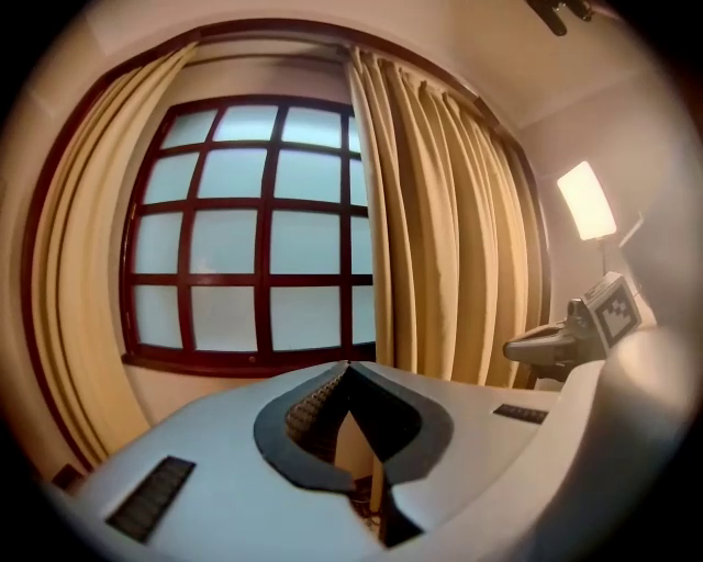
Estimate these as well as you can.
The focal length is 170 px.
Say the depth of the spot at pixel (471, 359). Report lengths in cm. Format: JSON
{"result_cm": 58.1}

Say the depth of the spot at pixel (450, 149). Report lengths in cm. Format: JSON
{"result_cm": 61.2}

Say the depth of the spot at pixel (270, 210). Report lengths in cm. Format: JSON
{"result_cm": 51.0}

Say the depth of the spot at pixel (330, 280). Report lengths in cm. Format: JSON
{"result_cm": 57.0}

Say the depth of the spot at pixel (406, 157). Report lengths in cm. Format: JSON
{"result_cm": 48.8}

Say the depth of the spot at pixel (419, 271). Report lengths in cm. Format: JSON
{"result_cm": 48.8}

